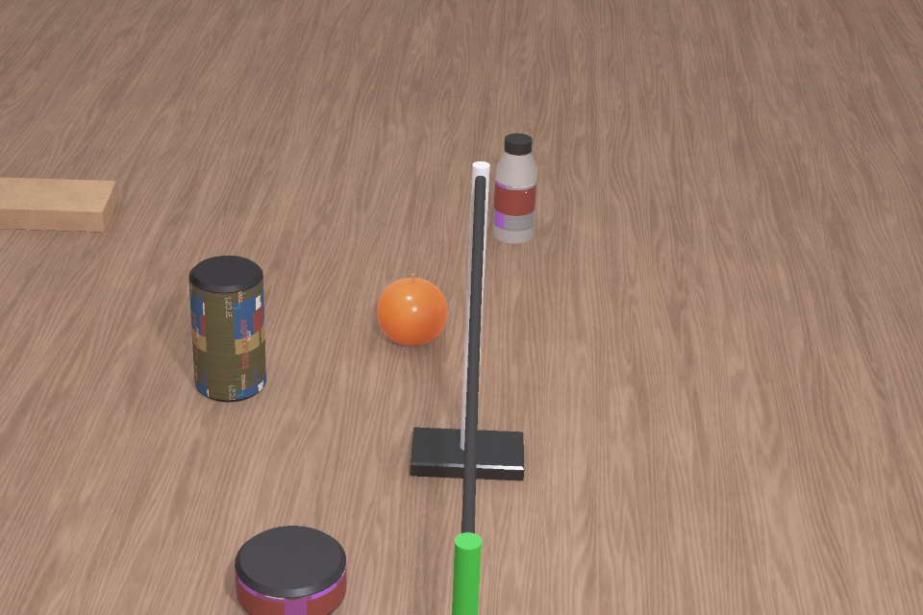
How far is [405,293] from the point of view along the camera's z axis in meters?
1.516

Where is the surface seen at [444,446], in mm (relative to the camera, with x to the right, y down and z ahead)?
(-15, 121, 1375)

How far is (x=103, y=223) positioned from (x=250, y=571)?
25.79 inches

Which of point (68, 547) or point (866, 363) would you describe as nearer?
point (68, 547)

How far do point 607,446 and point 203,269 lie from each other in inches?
15.55

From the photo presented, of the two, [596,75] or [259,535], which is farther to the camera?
[596,75]

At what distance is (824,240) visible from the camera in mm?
1780

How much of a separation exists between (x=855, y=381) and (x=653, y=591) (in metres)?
0.395

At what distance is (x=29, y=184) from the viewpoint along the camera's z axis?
1.770 meters

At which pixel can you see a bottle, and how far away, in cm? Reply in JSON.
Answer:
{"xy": [515, 191], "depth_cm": 171.4}

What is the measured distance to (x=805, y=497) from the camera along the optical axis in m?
1.355

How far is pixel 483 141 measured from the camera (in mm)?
1984

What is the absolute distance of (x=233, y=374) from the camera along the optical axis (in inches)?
56.33

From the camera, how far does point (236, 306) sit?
4.583 ft

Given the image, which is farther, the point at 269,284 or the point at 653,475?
the point at 269,284

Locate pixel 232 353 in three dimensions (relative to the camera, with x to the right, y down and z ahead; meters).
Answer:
(-0.206, 0.041, 1.419)

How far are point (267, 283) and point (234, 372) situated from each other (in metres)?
0.231

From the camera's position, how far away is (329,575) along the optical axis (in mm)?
1188
